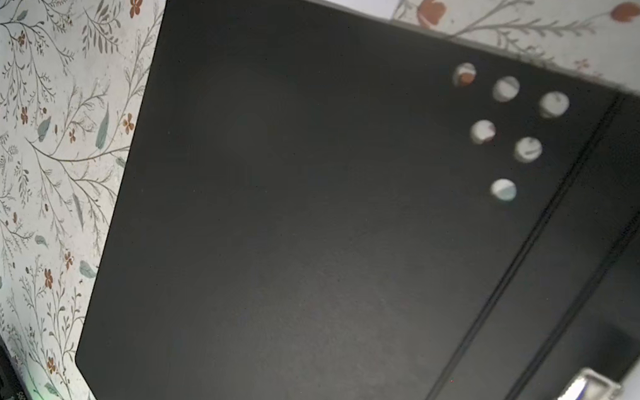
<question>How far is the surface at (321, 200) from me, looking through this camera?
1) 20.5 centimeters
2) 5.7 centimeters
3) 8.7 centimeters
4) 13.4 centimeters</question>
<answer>1)</answer>
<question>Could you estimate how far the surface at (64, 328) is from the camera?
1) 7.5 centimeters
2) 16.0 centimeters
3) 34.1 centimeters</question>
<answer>3)</answer>
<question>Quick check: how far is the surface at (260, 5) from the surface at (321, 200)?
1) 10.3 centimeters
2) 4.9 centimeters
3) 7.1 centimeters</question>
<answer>1)</answer>
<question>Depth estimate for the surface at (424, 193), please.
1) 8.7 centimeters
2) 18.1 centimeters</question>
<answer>2)</answer>
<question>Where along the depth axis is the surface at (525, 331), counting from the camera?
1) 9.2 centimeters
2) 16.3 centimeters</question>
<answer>2)</answer>
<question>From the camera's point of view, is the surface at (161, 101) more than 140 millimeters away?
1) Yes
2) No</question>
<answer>1)</answer>
